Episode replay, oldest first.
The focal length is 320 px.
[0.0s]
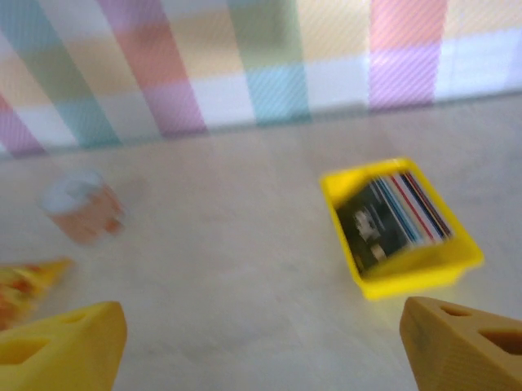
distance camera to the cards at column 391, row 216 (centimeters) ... 28
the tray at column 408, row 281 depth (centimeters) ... 25
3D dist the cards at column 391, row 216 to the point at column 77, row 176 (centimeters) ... 36
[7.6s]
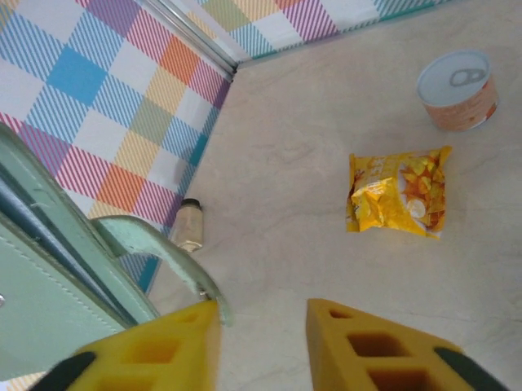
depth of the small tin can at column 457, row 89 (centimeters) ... 36
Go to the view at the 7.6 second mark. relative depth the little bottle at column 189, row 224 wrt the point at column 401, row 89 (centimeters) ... 16
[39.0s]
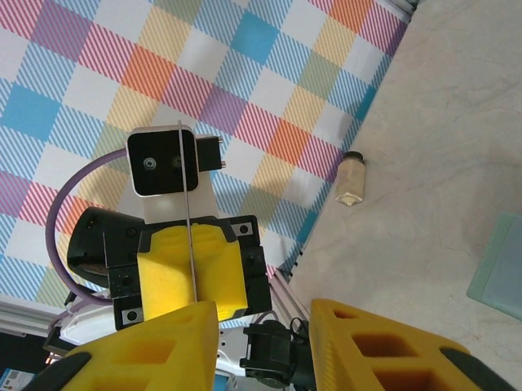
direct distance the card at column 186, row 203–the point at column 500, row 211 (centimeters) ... 38
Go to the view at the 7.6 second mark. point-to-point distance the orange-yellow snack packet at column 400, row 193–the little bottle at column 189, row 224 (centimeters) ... 42
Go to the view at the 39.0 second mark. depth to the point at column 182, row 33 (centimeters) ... 68
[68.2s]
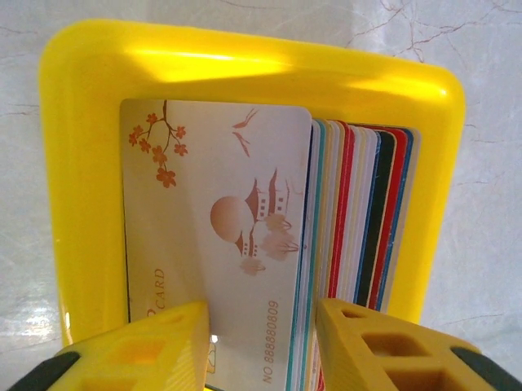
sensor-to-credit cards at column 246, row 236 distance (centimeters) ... 8
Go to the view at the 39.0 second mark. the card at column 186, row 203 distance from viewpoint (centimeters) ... 20
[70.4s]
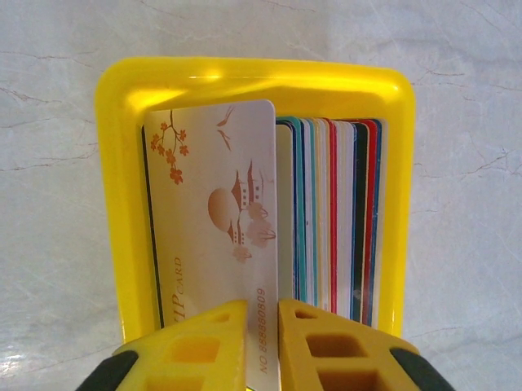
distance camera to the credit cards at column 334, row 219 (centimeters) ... 12
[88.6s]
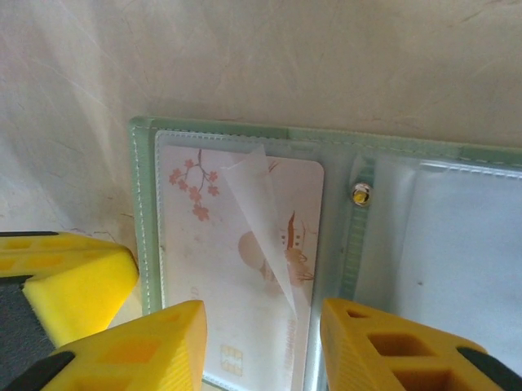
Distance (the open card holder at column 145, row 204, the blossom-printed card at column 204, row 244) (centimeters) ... 3
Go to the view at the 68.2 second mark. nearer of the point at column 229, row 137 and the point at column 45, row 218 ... point at column 229, row 137
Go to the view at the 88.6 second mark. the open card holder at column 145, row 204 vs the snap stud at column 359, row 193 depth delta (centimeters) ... 4
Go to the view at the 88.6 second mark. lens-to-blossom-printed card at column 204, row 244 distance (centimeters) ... 11
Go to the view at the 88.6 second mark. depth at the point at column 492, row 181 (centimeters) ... 7
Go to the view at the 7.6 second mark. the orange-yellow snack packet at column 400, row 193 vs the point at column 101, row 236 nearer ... point at column 101, row 236
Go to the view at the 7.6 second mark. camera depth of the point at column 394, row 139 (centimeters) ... 45
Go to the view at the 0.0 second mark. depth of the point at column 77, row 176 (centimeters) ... 39
